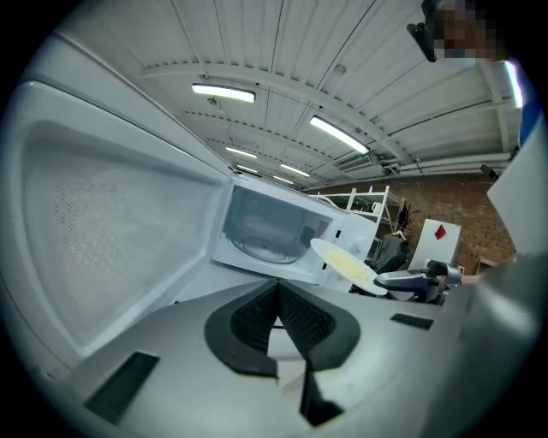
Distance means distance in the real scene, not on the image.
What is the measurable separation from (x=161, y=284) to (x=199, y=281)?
12.2cm

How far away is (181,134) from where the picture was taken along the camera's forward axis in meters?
0.094

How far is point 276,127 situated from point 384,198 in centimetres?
289.4

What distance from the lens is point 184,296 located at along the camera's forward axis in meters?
0.190

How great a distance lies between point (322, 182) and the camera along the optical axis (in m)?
4.299

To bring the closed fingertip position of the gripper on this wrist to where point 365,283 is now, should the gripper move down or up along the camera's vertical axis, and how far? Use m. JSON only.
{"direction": "down", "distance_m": 0.052}

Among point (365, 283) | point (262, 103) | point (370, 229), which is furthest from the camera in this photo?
point (262, 103)

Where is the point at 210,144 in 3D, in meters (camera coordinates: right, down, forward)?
(-2.336, -2.647, 4.036)

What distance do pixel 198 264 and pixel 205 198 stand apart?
5.58 inches

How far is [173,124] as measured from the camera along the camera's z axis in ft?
0.259

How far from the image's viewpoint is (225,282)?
27.2cm

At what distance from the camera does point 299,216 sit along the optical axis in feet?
1.889

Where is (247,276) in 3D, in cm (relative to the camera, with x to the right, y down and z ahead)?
(-7.2, 15.9, 32.2)

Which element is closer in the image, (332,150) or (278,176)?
(332,150)

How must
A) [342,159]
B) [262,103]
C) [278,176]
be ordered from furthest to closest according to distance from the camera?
[278,176], [342,159], [262,103]

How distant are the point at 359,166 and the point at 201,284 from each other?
359.7 centimetres

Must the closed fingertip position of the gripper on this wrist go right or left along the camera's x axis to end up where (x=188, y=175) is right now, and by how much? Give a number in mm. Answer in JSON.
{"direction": "left", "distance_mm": 114}

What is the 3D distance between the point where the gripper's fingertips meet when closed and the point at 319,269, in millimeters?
289

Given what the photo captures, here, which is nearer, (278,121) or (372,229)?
(372,229)

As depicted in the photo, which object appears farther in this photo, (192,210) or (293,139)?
(293,139)

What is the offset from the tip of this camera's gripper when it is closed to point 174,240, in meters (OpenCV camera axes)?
(-0.150, -0.020, 0.045)

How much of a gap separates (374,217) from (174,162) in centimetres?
281.6

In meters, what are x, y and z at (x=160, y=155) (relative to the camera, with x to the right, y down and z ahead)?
(-0.097, -0.052, 0.082)

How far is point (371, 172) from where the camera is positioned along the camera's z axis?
8.865 ft

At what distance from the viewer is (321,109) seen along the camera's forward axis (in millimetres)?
1807

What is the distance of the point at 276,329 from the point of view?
19.5 centimetres

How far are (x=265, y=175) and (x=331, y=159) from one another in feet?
7.041
